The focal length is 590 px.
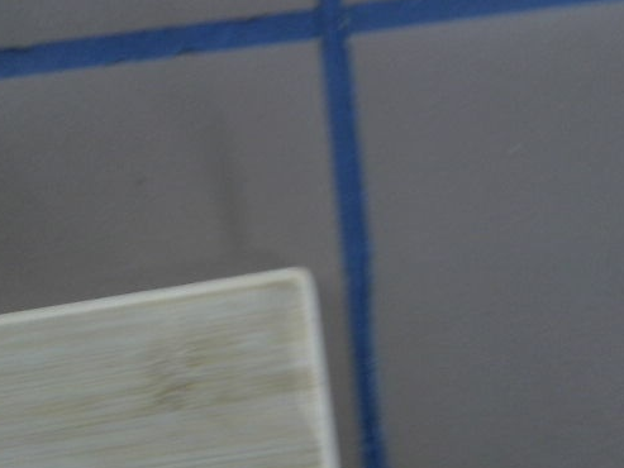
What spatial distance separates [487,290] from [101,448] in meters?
0.134

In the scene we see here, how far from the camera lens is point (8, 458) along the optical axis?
18.0cm

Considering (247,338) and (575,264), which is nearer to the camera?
(247,338)

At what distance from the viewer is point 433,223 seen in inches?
7.79

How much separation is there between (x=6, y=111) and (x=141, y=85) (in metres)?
0.045

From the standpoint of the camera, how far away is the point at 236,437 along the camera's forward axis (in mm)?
185

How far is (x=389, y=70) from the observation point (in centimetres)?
19.7

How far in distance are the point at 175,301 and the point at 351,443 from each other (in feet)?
0.240

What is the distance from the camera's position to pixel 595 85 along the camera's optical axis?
203mm

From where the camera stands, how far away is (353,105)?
7.72 inches

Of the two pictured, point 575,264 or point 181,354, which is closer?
point 181,354

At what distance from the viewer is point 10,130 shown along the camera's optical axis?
0.189m

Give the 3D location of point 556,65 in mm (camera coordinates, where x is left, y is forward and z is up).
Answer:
(-82, 201, 57)

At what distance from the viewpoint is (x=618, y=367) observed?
20.3 centimetres

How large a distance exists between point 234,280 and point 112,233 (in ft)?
0.143

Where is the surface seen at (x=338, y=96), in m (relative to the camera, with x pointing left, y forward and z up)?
(-0.009, 0.196, 0.046)

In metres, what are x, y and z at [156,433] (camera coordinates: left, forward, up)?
(0.049, 0.183, -0.062)

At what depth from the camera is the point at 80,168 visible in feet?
0.623

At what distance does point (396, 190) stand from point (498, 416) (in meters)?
0.082

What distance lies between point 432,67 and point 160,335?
4.90 inches
